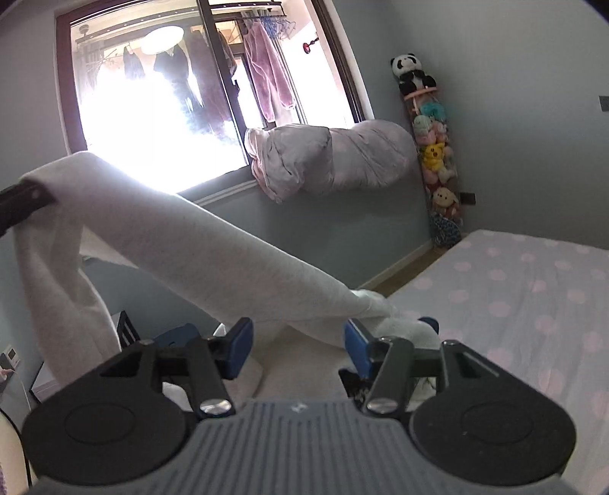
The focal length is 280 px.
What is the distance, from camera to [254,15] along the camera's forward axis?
199.4 cm

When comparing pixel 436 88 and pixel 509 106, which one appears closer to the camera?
pixel 509 106

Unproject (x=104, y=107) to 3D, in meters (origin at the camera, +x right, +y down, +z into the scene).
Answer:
(-1.131, -0.834, 1.178)

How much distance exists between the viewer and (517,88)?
1121mm

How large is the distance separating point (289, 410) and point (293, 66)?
2875 mm

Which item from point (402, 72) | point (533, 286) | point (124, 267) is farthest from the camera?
point (402, 72)

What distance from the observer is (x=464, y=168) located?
175.9 cm

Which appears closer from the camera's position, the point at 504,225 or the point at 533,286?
the point at 533,286

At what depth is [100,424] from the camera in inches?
1.57

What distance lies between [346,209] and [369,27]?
1446mm

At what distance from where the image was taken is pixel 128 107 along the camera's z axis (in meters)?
1.236

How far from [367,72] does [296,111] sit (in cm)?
78.8

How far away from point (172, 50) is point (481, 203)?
7.773 ft

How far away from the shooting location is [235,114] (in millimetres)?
1444

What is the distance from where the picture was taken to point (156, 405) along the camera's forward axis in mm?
51

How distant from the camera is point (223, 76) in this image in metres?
1.355

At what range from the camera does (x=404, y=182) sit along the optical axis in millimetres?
1860

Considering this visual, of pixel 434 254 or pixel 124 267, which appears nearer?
pixel 124 267

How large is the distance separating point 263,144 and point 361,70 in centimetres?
99.9

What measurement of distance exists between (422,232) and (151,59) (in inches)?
91.14

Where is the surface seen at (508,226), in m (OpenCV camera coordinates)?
(1.479, -0.182, 1.606)

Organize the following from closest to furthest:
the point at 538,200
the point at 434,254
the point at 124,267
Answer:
the point at 124,267 → the point at 538,200 → the point at 434,254

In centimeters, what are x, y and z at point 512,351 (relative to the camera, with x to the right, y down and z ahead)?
(48.5, 22.7, 48.1)
